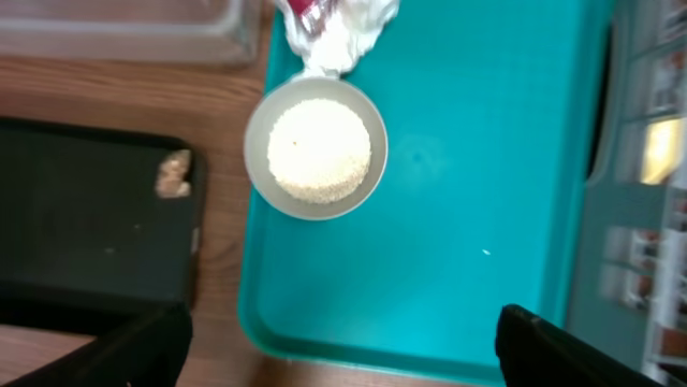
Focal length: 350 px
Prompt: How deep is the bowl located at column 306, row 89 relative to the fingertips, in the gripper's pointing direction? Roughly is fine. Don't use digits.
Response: two hundred forty-seven millimetres

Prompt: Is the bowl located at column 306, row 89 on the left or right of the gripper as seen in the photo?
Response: left

